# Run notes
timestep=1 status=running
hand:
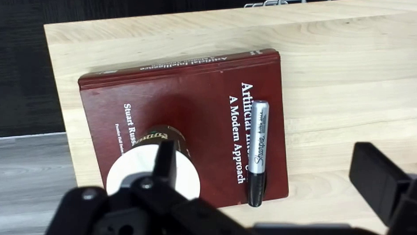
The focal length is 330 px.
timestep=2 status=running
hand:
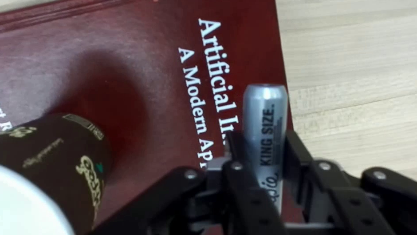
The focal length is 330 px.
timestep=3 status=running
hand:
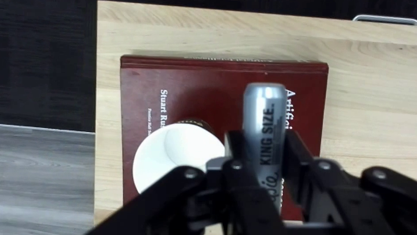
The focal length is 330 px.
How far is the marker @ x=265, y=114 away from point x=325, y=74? Roughly 25 centimeters.
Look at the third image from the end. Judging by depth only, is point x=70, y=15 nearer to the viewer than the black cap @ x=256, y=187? no
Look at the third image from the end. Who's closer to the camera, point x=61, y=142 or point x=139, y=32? Point x=139, y=32 is closer to the camera.
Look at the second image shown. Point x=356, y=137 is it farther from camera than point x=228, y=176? yes
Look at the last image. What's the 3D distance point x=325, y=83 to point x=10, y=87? It's about 132 centimeters.
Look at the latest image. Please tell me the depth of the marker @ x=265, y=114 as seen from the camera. Its depth is about 15 centimeters.
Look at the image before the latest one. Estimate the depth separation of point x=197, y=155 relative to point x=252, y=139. 7 centimeters farther.
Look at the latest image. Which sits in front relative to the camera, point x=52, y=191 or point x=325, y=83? Point x=325, y=83 is nearer.
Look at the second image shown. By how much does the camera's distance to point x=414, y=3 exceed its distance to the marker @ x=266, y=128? Around 9 centimeters, I think.
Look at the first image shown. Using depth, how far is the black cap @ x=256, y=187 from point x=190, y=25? I'd say 22 centimeters.
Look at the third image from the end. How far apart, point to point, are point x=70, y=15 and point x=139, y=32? Roughly 96 centimeters in a straight line.
